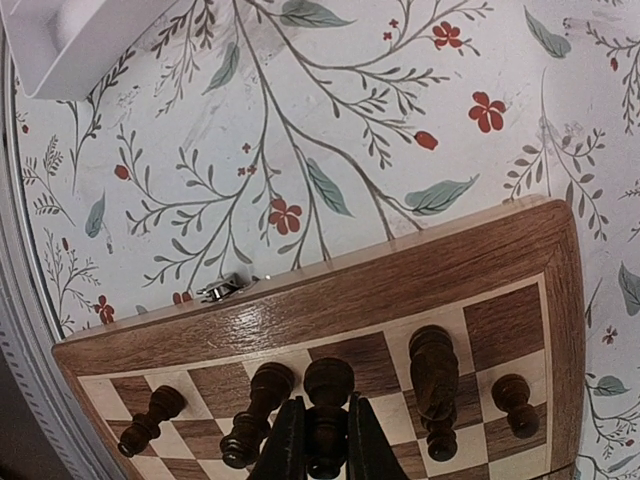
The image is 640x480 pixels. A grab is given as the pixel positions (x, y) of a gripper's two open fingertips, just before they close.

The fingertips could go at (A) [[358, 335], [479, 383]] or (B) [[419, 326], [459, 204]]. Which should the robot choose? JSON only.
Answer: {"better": "A", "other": "finger_hits_object"}

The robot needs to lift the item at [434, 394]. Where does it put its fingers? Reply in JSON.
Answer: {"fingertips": [[364, 400], [502, 300]]}

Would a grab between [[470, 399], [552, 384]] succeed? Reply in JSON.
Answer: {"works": true}

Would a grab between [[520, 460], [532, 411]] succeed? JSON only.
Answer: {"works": false, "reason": "misses"}

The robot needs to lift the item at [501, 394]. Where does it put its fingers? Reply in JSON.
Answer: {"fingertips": [[476, 401], [546, 388]]}

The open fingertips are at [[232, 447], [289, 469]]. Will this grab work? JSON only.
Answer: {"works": false, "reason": "misses"}

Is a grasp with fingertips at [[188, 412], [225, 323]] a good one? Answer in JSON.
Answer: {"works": false, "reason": "misses"}

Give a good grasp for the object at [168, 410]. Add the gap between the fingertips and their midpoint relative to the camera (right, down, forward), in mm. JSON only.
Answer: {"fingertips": [[132, 402], [186, 417]], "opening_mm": 33, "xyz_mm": [-78, 83, 136]}

